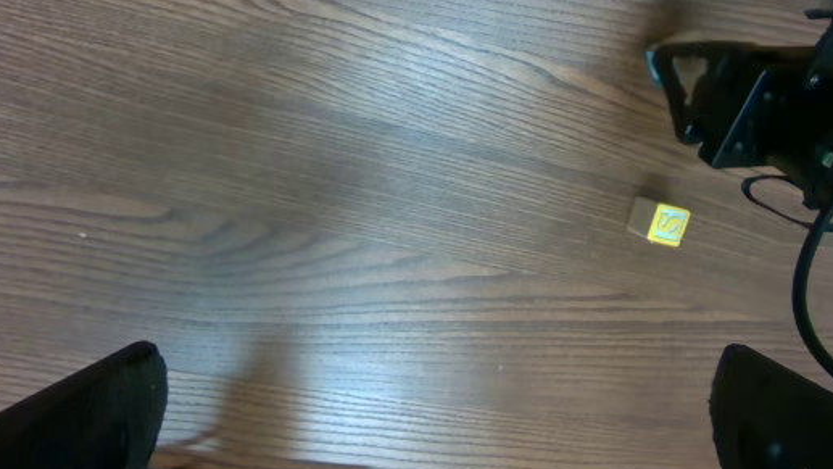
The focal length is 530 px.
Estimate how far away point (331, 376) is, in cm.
40.3
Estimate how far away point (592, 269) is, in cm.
42.9
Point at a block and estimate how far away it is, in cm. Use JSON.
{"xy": [659, 219], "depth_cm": 39.7}
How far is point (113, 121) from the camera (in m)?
0.341
